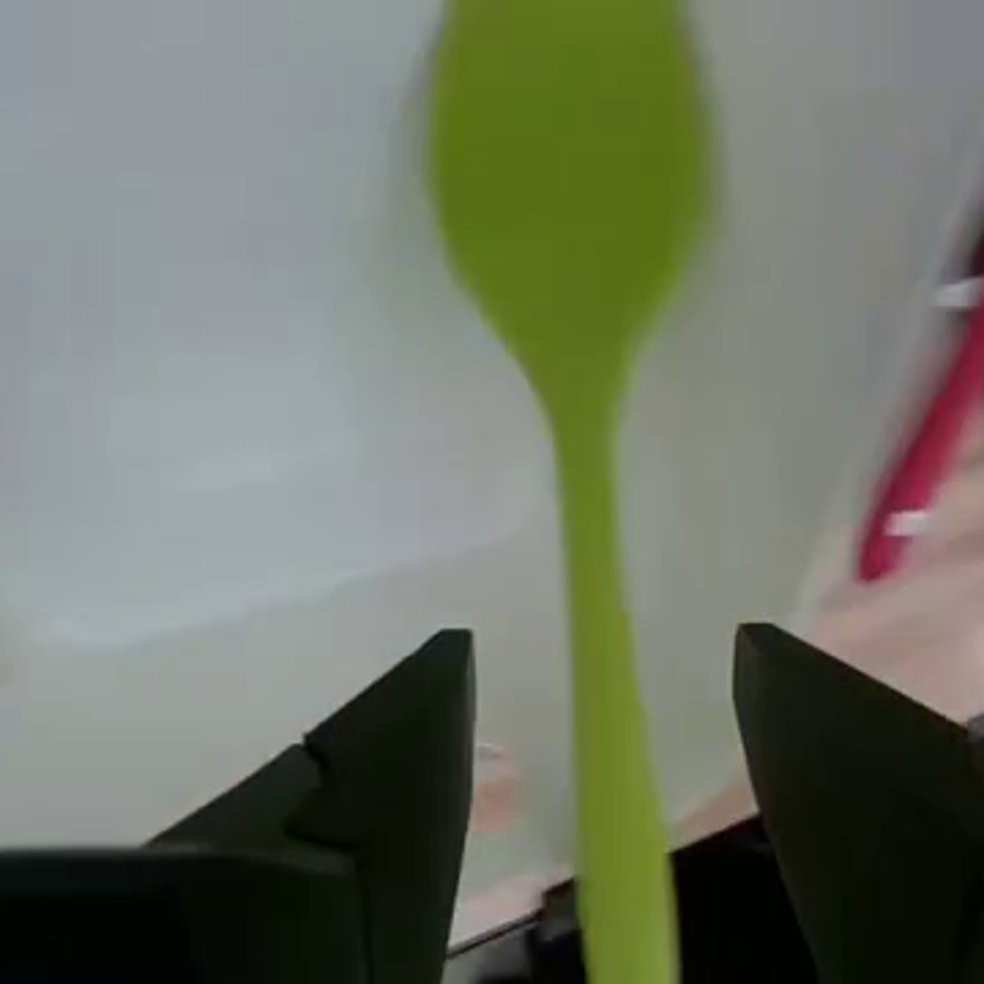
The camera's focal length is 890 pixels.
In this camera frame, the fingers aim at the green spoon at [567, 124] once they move up.
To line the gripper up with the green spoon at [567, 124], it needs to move 0.2 cm left.
